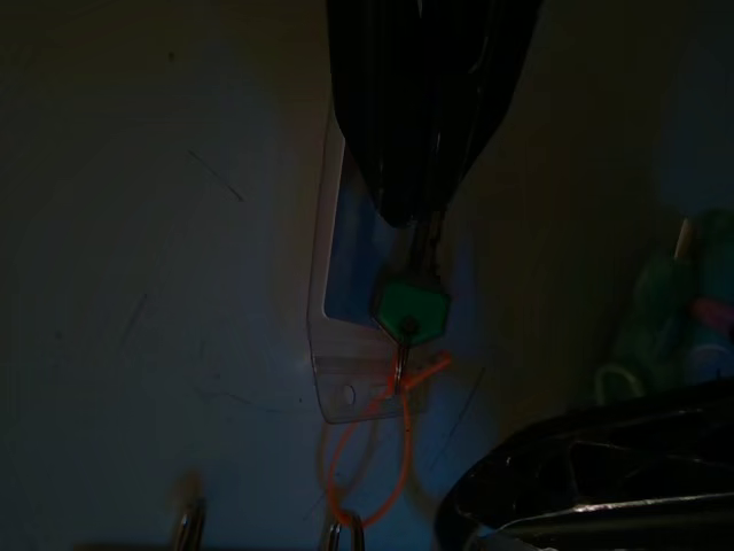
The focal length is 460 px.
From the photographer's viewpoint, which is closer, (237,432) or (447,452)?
(237,432)

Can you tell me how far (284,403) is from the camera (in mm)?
122

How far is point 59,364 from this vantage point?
0.100 metres

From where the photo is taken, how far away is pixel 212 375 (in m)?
0.114

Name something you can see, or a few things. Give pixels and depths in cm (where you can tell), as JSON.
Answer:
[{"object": "clear card holder", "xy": [345, 333]}, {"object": "green-headed key", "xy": [412, 311], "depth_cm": 10.9}]

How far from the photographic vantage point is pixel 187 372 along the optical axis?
0.366ft

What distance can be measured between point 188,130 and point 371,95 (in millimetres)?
51

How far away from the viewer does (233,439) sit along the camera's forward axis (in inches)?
4.62

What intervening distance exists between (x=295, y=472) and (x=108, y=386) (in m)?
0.053

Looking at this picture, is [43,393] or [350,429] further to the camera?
[350,429]

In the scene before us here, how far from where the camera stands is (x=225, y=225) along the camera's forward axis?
0.109m

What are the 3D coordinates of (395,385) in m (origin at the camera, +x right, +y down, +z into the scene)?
(0.008, 0.030, 0.135)

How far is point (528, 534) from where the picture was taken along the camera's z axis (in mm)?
82

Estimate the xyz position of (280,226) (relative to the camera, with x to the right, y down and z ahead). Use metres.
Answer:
(-0.022, -0.014, 0.114)

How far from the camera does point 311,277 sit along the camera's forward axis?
0.390ft

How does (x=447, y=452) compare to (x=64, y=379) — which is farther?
(x=447, y=452)

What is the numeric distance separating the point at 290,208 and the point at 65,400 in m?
0.068

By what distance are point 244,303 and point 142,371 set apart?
28 mm
